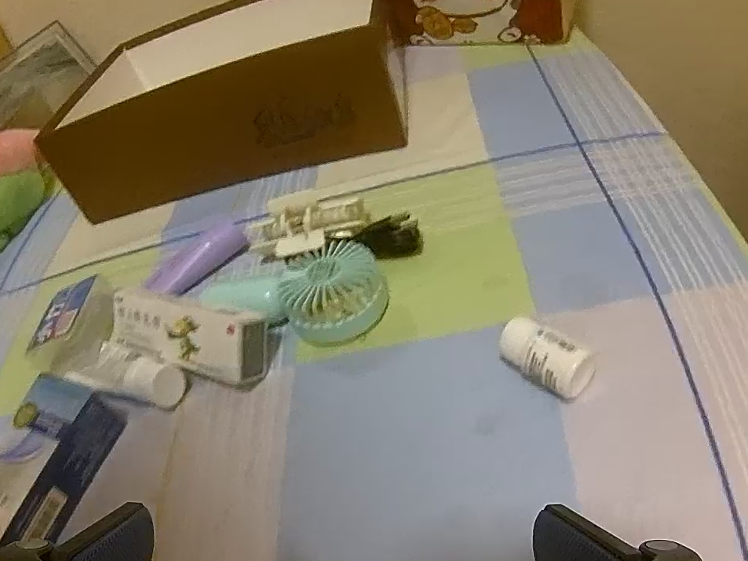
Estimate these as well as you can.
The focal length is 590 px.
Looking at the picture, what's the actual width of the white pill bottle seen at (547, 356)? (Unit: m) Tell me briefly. About 0.029 metres across.
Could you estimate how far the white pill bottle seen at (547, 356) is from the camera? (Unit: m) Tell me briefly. I'd estimate 0.279 metres.
